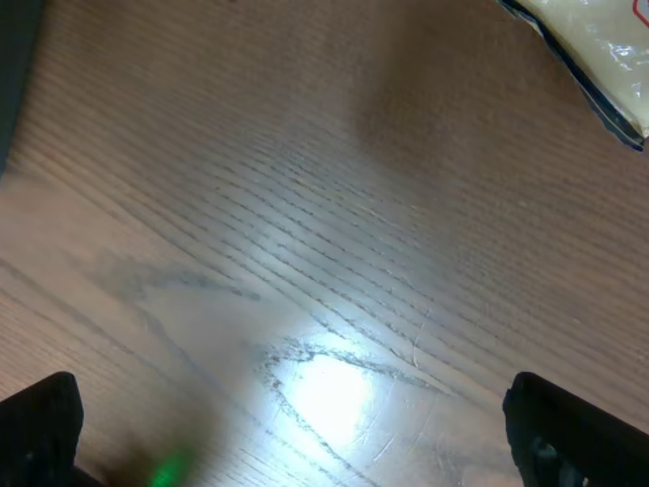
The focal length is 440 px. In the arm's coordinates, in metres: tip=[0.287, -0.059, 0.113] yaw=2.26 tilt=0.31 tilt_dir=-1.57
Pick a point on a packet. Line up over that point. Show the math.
Packet: pixel (634, 46)
Going straight down, the gripper lands at: (349, 248)
Error right in the image: about 0.088 m
Error up in the image: about 0.082 m
Image right, in the arm's axes = (cos(yaw), sin(yaw)) = (cos(2.26), sin(2.26)) = (-0.636, 0.772)
Image up, in the arm's axes = (-sin(yaw), cos(yaw)) = (-0.772, -0.636)
Move = error right * image right + error up * image up = 0.088 * (-0.636, 0.772) + 0.082 * (-0.772, -0.636) = (-0.119, 0.016) m
Target = tip + move = (0.287, -0.059) + (-0.119, 0.016) = (0.168, -0.043) m
Length of the move = sqrt((-0.119)^2 + 0.016^2) = 0.120 m
Lined up already (within 0.02 m)? 0.120 >= 0.02, so no
